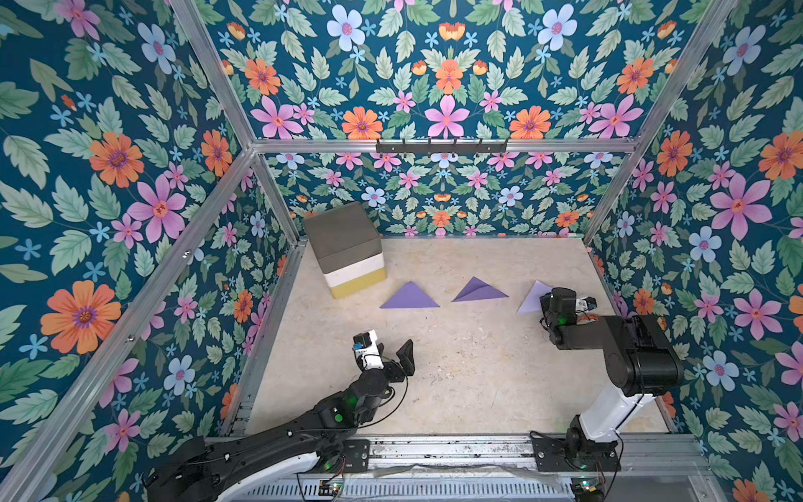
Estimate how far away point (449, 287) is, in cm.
108.3
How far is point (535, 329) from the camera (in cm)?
97.5
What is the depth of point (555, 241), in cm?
123.4
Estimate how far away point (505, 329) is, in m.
0.975
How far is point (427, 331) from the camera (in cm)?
96.9
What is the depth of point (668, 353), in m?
0.504
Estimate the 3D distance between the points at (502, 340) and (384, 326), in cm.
37.6
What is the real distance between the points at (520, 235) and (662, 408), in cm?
72.9
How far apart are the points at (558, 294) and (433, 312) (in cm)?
39.2
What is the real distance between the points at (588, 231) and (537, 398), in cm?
70.9
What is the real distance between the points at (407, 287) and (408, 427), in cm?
40.8
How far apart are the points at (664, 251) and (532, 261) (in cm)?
39.8
